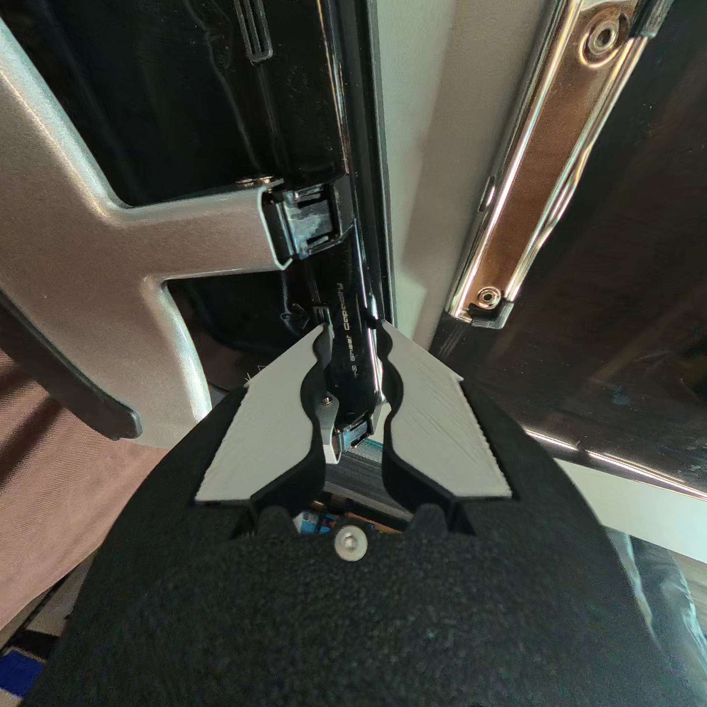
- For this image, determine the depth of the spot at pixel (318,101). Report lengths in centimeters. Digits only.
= 9.9
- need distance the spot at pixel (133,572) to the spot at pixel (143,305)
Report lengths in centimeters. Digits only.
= 9.6
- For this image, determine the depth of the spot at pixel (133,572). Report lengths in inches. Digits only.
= 2.0
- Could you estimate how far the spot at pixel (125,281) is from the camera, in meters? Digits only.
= 0.109
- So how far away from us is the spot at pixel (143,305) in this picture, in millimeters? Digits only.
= 115
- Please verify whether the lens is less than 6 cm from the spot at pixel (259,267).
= no
